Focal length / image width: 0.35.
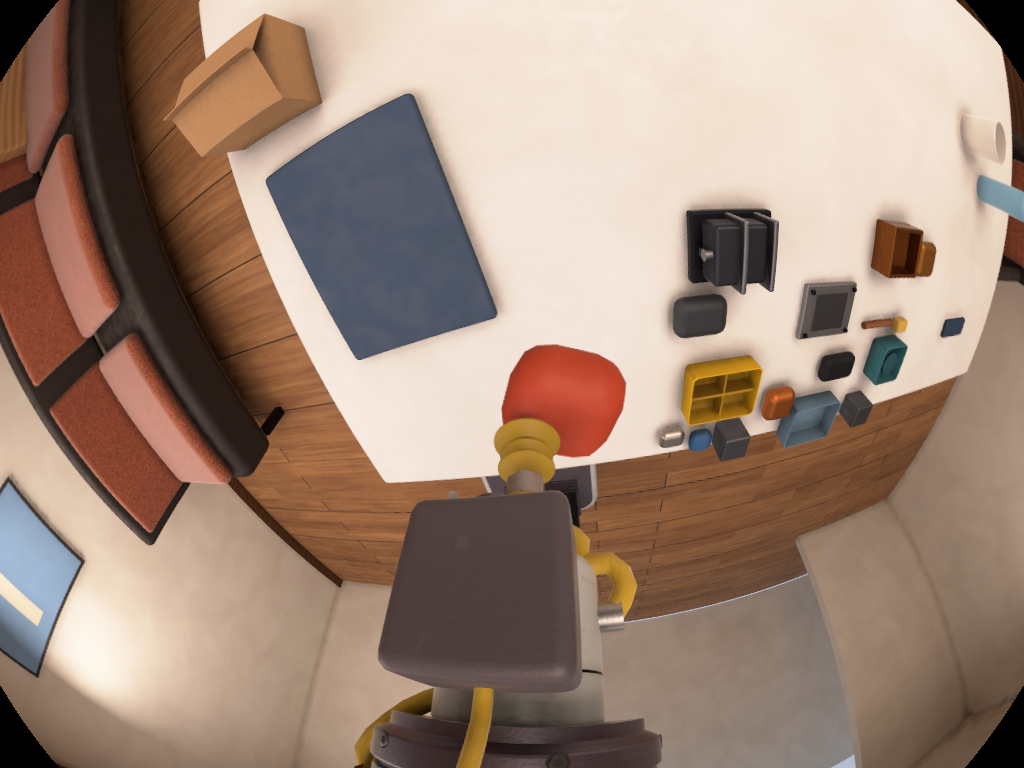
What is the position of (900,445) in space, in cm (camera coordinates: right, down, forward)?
(323.6, 51.2, 167.4)

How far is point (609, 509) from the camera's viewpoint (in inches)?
78.35

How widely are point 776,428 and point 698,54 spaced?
67.8 cm

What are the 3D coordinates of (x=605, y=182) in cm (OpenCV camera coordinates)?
(11.3, -24.4, 37.6)

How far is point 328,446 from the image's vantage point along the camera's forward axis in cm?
178.5

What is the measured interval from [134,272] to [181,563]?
1.895m

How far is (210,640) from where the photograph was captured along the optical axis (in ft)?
4.544

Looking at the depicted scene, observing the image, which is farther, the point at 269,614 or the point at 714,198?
the point at 269,614

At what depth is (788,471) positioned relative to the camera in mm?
1793

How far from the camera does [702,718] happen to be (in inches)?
88.24

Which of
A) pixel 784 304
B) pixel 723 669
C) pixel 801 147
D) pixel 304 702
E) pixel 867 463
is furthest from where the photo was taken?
pixel 723 669

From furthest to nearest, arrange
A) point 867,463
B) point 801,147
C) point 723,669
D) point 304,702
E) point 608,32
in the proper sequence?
point 723,669 → point 304,702 → point 867,463 → point 801,147 → point 608,32

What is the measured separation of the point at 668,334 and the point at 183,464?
199.0 centimetres

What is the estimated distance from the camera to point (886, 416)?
1.500 m

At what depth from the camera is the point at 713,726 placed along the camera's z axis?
2113 millimetres

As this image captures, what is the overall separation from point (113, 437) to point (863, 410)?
2.678 m

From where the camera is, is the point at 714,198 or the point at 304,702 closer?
the point at 714,198

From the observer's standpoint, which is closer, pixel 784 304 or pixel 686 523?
pixel 784 304

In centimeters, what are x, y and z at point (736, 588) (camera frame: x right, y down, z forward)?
(253.1, 230.6, 302.0)

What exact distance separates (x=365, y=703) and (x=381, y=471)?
2.976m

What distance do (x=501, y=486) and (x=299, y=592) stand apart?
100.36 inches

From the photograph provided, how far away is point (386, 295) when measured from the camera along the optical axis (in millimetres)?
459

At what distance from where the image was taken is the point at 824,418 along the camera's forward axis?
559 mm
